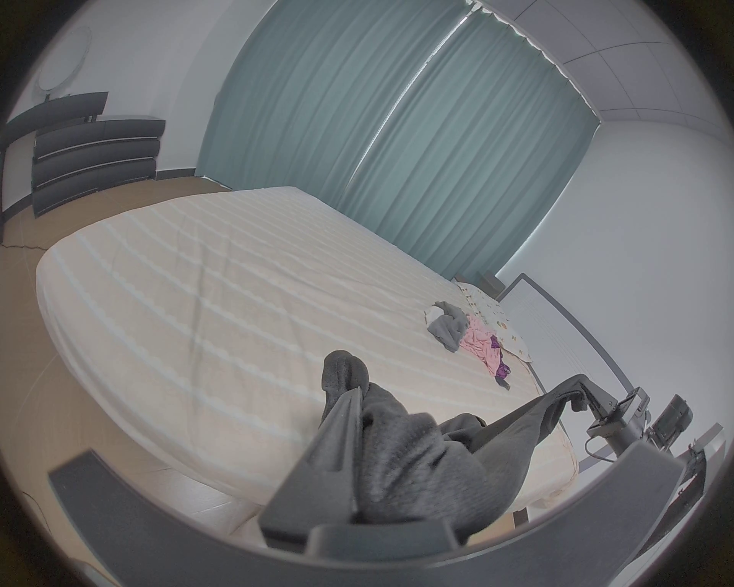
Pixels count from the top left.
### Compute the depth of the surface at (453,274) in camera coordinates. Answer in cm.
187.8cm

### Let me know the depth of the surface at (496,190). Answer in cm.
140.8cm

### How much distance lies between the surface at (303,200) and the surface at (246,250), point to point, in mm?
781mm

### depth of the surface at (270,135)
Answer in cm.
135.0cm

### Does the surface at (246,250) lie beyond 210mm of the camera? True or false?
true

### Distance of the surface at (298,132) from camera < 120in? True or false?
true

